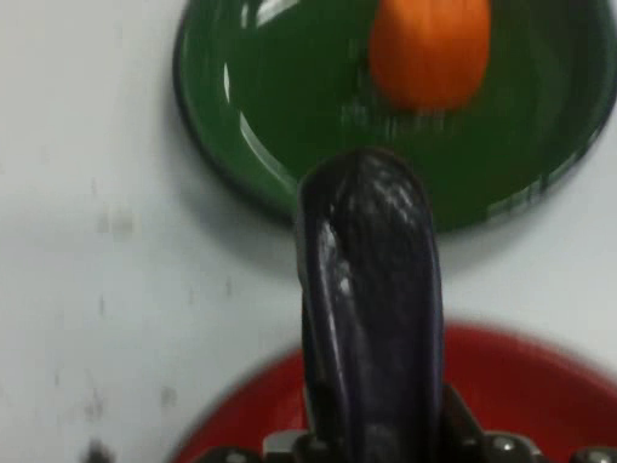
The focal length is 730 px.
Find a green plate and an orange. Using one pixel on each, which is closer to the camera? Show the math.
Green plate: at (278, 96), depth ≈ 39.3 cm
Orange: at (429, 45), depth ≈ 35.5 cm
Compare the depths: 35.5 < 39.3
Closer: orange
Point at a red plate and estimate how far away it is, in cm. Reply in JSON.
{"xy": [520, 387], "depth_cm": 30.5}
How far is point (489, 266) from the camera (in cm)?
35.3
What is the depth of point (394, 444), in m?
0.154
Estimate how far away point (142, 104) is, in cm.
40.8
